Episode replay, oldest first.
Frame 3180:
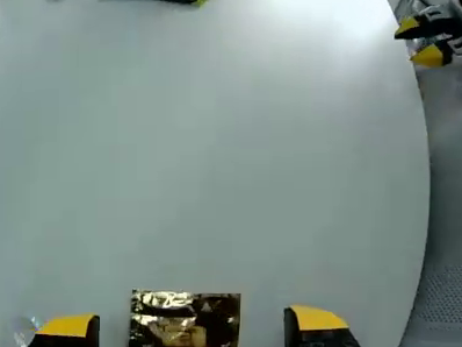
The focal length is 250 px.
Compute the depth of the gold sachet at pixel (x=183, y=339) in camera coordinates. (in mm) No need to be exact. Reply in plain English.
Its depth is about 116 millimetres.
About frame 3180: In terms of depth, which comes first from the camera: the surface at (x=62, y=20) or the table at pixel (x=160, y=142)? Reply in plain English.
Closer: the table at pixel (x=160, y=142)
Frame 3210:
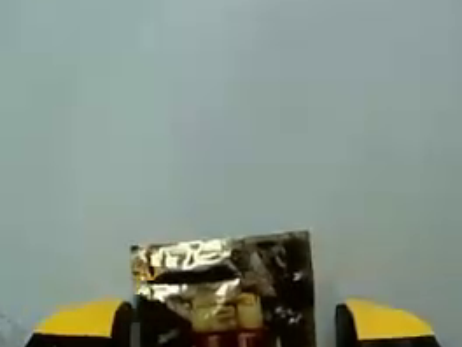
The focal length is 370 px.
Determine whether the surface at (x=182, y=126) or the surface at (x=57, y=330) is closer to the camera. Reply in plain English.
Closer: the surface at (x=57, y=330)
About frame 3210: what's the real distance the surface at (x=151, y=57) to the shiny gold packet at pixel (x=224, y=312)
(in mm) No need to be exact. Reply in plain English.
Around 102 millimetres.
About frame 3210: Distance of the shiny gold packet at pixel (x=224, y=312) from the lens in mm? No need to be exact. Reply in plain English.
Approximately 128 millimetres.
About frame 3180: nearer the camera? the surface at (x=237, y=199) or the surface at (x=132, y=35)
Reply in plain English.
The surface at (x=237, y=199), by the look of it.
